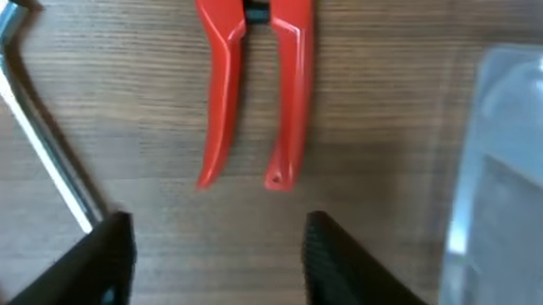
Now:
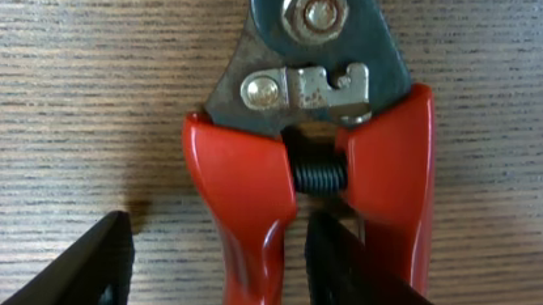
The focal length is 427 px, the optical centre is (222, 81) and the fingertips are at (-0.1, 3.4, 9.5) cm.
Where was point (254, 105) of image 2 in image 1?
out of view
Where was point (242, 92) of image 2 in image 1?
out of view
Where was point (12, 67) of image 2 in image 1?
out of view
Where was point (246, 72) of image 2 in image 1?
out of view
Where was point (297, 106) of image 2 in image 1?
out of view
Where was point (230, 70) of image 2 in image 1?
out of view
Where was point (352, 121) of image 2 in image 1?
out of view
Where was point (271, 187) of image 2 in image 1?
[233, 12]
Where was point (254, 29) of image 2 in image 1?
out of view
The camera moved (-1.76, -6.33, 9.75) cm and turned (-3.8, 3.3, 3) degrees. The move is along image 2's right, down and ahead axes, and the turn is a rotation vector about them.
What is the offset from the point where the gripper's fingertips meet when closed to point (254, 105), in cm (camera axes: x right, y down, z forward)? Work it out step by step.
Match in image 1: out of view, so can't triangulate
Estimated depth ≈ 8.3 cm
Right of the camera = (x − centre x) × depth / focal length = (254 − 222) × 8.3 / 427 = 0.6 cm
Down from the camera = (y − centre y) × depth / focal length = (105 − 81) × 8.3 / 427 = 0.5 cm
Offset = (right, down, depth) − fingertips = (0.6, 0.5, 8.3) − (-0.1, 3.4, 9.5) = (0.7, -2.9, -1.2) cm
Would closing now pinch that exact spot? no
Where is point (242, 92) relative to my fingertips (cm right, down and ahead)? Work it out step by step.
Match in image 1: out of view, so can't triangulate
Estimated depth ≈ 8.3 cm
Right of the camera = (x − centre x) × depth / focal length = (242 − 222) × 8.3 / 427 = 0.4 cm
Down from the camera = (y − centre y) × depth / focal length = (92 − 81) × 8.3 / 427 = 0.2 cm
Offset = (right, down, depth) − fingertips = (0.4, 0.2, 8.3) − (-0.1, 3.4, 9.5) = (0.5, -3.2, -1.2) cm
Would closing now pinch that exact spot? no
